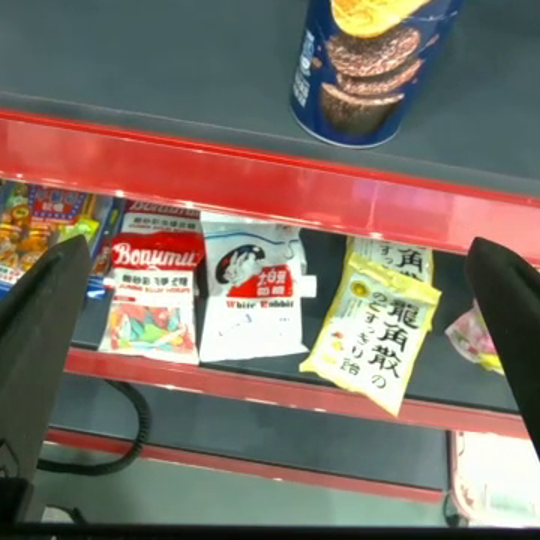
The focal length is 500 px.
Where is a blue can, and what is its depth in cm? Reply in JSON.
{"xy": [369, 68], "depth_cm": 22.2}
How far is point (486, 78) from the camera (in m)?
0.308
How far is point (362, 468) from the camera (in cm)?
95.6
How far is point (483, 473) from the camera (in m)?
0.969
